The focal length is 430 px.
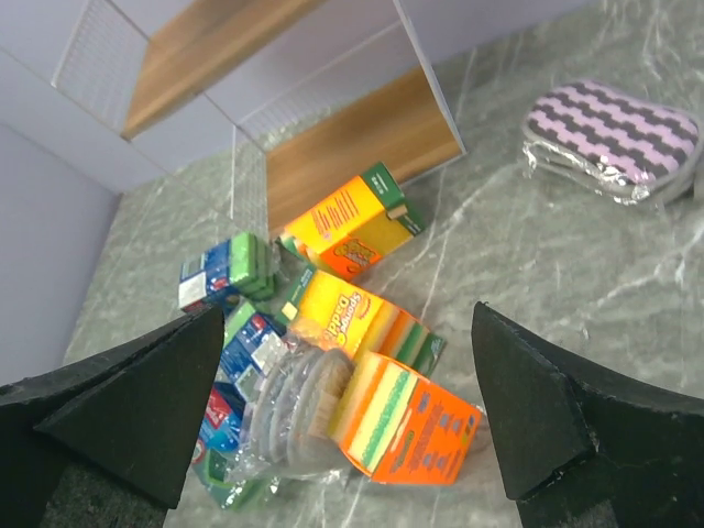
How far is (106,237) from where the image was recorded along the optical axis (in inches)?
36.99

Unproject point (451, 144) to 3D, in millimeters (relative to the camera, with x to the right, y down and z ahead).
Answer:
(111, -144, 529)

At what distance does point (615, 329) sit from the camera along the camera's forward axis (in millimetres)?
368

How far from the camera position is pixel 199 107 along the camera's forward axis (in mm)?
733

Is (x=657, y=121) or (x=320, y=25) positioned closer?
(x=657, y=121)

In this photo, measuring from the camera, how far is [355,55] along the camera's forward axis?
62.6cm

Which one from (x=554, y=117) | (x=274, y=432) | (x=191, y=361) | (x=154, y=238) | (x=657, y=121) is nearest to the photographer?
(x=191, y=361)

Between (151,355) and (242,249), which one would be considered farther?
(242,249)

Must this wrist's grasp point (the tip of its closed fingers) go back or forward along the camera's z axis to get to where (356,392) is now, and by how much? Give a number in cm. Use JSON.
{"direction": "forward", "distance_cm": 16.8}

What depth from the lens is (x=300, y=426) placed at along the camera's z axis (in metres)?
0.30

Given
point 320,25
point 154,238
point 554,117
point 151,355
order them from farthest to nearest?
point 154,238, point 320,25, point 554,117, point 151,355

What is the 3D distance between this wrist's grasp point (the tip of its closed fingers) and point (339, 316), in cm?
28.6

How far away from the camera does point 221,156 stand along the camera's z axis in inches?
31.72

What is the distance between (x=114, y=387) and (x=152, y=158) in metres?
0.88

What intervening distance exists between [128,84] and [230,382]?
0.53 meters

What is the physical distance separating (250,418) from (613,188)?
0.36m

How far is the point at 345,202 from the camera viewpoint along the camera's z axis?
0.49m

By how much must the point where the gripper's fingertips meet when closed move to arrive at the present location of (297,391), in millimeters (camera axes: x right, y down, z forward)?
(-40, 75, 161)

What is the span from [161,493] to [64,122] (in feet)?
2.97

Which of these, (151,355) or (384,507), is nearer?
(151,355)

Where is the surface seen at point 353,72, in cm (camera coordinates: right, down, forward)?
(-1.1, -28.6, 64.9)

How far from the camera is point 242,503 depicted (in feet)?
1.40

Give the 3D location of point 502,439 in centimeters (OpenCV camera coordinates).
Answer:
(3.8, 4.8, 11.5)

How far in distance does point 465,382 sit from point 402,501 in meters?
0.12

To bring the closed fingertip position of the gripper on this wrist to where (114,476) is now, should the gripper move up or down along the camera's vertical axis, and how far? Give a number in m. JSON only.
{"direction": "down", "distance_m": 0.024}

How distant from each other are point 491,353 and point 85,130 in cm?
91.7

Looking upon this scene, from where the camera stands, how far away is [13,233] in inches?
31.02
